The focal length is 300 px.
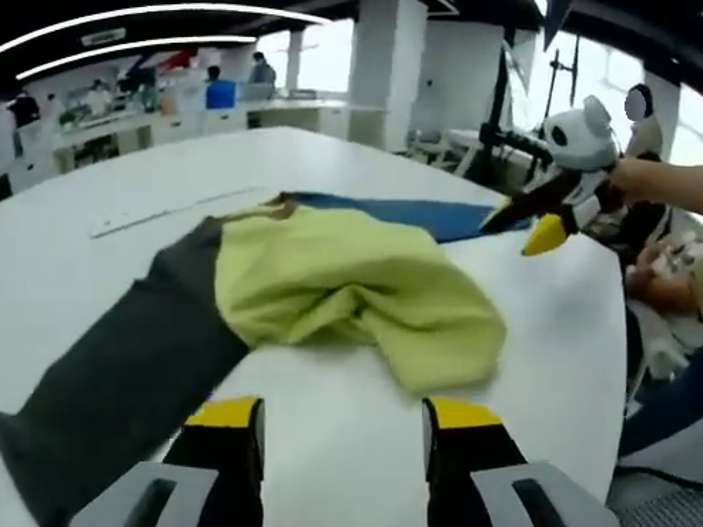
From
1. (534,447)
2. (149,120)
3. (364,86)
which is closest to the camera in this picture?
(534,447)

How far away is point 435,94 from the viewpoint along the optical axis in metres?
4.163

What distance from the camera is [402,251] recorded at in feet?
0.666

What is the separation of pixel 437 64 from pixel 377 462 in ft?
17.149

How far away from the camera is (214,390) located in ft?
0.545

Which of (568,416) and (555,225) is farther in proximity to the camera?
(555,225)

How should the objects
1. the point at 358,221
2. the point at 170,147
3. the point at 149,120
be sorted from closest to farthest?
1. the point at 358,221
2. the point at 170,147
3. the point at 149,120

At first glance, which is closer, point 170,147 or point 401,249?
point 401,249

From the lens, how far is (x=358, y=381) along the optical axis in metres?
0.190

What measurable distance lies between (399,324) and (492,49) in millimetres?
4982

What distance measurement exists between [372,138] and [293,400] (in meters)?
4.157

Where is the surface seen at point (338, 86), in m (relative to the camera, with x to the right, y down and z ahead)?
(-0.201, -3.100, 4.638)

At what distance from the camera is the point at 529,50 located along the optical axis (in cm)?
298.9

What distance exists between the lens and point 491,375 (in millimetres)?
200

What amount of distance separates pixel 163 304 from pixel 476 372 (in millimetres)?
251

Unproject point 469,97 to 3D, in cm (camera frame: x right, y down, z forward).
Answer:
(179.5, -250.8, 382.5)

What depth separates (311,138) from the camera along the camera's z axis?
888mm

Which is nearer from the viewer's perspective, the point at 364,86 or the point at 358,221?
the point at 358,221

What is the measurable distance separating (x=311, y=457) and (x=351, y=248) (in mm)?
141

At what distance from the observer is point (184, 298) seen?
229 mm

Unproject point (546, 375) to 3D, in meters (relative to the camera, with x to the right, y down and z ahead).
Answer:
(0.163, 0.091, 0.201)

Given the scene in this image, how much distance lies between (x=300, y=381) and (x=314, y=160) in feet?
1.865

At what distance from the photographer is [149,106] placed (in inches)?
154.27
